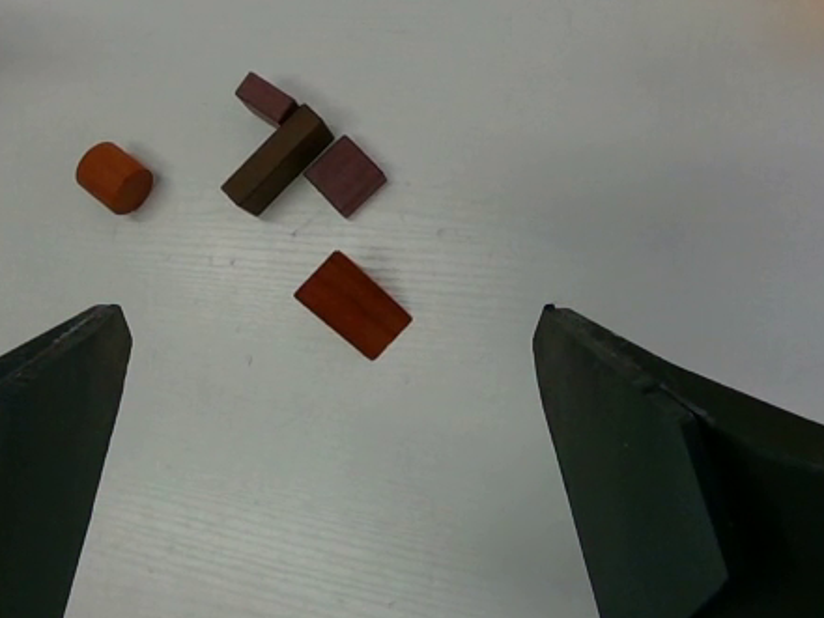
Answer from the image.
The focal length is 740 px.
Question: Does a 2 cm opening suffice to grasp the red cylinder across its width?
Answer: No.

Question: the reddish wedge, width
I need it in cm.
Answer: Around 3.0 cm.

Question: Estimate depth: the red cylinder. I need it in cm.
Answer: Around 37.7 cm.

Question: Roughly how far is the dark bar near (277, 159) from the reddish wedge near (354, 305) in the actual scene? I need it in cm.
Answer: Around 7.9 cm.

